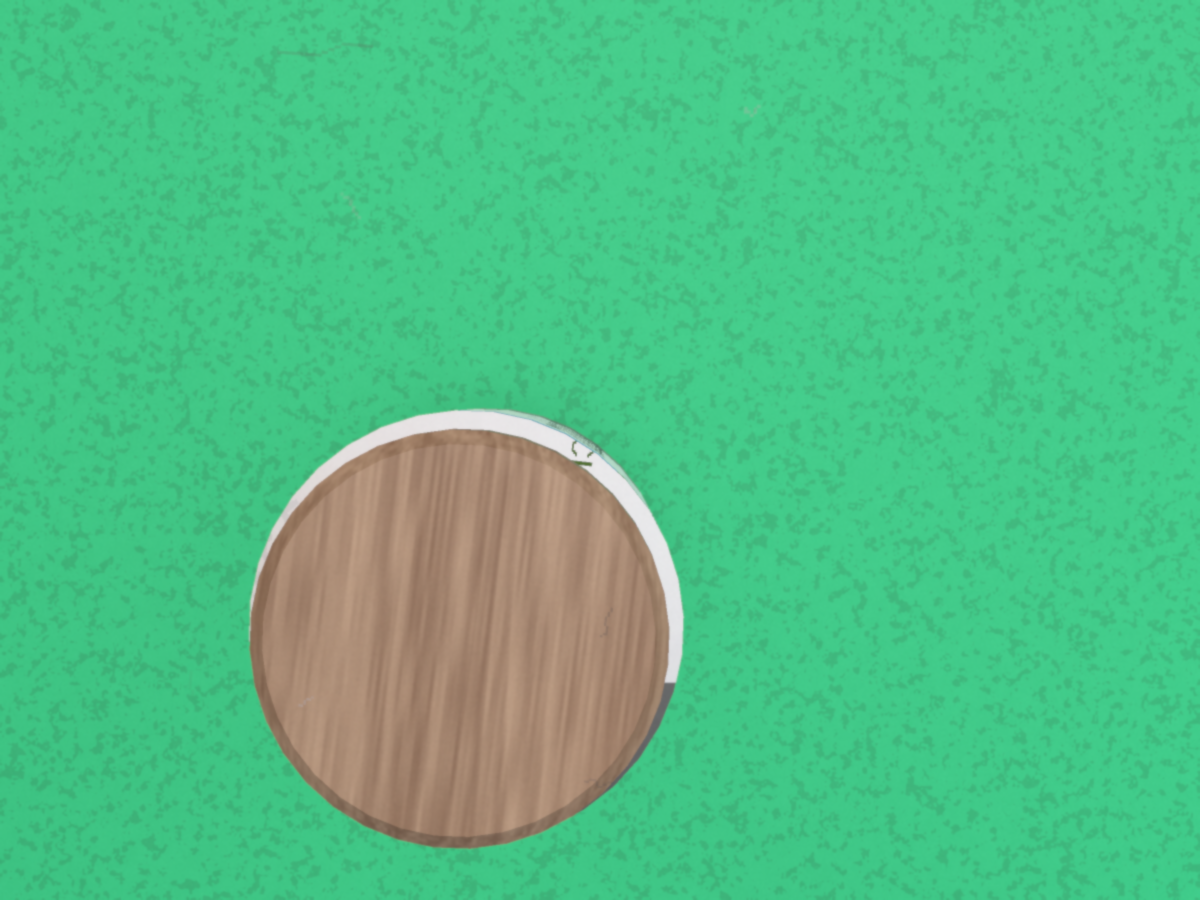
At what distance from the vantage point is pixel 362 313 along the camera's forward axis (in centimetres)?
45.5

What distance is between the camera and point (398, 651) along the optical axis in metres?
0.34

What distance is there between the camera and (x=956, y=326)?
0.46 m

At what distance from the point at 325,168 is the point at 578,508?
0.442 feet

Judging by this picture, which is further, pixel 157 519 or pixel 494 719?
pixel 157 519

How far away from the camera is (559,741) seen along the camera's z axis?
344mm

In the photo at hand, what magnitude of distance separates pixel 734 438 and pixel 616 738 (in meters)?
0.12

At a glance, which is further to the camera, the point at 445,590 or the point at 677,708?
the point at 677,708

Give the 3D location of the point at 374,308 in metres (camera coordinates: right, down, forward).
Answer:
(-0.041, -0.026, 0.455)

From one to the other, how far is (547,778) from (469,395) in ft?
0.41

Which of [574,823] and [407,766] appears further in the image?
[574,823]

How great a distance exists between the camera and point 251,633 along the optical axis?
345 millimetres

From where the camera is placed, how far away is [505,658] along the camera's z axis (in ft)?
1.13

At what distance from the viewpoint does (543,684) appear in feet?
1.13

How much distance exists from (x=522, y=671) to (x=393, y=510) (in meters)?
0.03

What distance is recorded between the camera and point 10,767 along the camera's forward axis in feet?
1.50

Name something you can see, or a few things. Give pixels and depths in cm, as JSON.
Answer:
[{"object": "jar", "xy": [465, 627], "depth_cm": 34.3}]

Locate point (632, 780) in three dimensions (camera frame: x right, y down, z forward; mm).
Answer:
(6, 60, 457)
